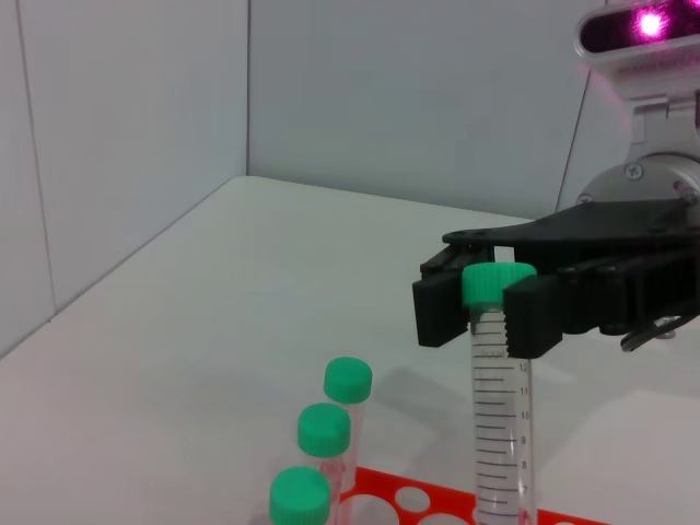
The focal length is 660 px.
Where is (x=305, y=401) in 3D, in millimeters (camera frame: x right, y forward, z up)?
(-25, 447, -92)

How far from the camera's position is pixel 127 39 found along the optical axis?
521 mm

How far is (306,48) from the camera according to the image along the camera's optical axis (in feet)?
2.45

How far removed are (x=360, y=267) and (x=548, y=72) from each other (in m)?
0.30

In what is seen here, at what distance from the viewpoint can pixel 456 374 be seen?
0.49 meters

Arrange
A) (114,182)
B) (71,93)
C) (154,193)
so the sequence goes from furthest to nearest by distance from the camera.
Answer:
(154,193) → (114,182) → (71,93)

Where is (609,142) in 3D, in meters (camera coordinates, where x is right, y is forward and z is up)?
(0.290, 0.730, 0.133)

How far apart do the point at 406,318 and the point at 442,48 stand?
1.075 ft

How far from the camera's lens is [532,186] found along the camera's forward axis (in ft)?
2.52

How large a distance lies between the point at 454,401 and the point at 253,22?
496mm

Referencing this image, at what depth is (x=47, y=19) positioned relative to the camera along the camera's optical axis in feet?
1.41

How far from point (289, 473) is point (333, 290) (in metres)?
0.36

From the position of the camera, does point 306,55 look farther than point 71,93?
Yes

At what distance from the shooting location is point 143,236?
61.6 cm

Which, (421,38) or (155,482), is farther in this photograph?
(421,38)

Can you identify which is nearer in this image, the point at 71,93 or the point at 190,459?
the point at 190,459

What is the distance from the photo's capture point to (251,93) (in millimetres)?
783

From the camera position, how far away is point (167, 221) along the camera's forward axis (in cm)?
65.7

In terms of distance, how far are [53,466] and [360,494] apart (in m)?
0.18

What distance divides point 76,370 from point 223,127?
0.36 m

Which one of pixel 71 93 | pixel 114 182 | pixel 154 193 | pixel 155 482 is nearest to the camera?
pixel 155 482

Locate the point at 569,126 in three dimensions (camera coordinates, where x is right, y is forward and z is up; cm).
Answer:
(24.6, 73.1, 15.2)

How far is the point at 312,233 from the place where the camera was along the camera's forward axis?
688 millimetres
